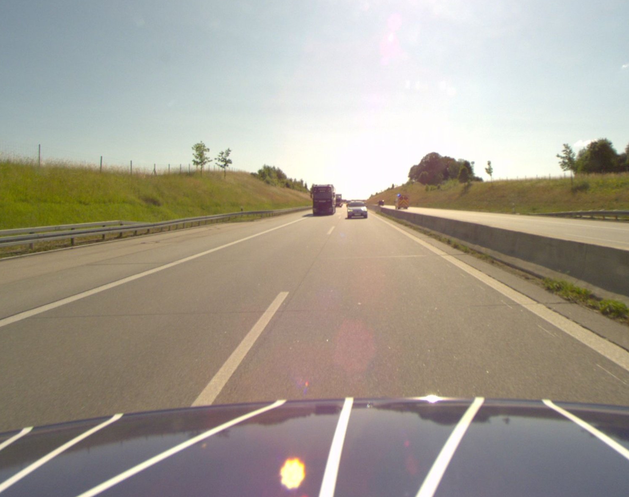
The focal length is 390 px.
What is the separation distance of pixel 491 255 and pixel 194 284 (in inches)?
278

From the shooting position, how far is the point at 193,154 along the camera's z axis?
48.2 m

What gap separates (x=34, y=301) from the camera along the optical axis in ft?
25.6

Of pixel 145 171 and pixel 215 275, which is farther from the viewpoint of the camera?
pixel 145 171

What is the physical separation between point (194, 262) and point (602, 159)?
253 ft

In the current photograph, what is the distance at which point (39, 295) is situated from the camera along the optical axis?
8262mm

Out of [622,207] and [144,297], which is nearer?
[144,297]

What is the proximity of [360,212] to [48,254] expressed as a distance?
26155mm

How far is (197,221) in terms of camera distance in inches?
1113

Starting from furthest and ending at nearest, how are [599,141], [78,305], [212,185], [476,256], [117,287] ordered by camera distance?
[599,141], [212,185], [476,256], [117,287], [78,305]

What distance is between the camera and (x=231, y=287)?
26.3 ft

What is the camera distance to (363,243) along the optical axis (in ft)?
49.1

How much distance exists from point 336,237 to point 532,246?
1045 cm

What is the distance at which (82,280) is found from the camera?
32.1 ft

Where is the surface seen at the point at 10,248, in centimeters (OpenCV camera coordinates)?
(-972, -11, 1351)

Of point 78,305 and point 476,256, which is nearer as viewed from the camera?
point 78,305

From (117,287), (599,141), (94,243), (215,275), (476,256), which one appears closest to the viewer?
(117,287)

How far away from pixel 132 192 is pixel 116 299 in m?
23.5

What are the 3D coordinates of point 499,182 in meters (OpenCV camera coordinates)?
(35.10, -12.49, 68.64)

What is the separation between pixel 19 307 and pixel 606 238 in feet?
60.6

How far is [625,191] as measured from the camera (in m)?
29.6

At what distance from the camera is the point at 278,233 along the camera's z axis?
21.4 meters

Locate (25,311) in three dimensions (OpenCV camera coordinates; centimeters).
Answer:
(-476, 100, 707)
